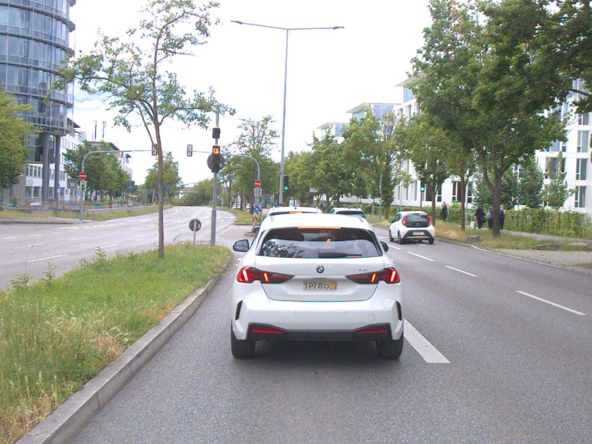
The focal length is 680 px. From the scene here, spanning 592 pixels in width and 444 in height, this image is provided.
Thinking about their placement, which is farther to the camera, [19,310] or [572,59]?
[572,59]

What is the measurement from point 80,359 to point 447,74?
28516mm

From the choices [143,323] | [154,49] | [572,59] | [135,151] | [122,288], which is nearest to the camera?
[143,323]

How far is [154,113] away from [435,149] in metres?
25.2

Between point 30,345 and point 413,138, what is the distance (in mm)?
33990

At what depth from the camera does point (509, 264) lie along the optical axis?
19.8 meters

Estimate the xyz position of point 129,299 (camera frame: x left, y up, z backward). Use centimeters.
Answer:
(221, -98, -904)

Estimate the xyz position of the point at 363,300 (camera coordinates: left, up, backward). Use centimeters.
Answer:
(-65, -72, -649)

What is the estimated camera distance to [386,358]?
6.44 meters

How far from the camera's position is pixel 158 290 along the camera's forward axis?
10611 millimetres

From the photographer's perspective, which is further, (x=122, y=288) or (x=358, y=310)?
(x=122, y=288)

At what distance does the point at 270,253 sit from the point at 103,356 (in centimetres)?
176

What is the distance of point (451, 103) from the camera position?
31665 mm

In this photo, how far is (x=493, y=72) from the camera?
1950 cm

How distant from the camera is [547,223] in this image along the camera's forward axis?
132 ft

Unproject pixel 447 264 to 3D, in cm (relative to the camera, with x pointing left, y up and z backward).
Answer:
(-445, -119, -1967)

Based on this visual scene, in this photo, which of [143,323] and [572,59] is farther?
[572,59]

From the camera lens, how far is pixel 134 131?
1710 cm

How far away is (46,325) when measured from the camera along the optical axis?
689 centimetres

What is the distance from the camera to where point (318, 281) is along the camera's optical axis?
6.55 metres

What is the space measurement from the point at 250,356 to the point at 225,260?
1169cm

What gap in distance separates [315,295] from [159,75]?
10.2 m

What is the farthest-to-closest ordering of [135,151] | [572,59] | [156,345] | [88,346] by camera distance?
[135,151]
[572,59]
[156,345]
[88,346]
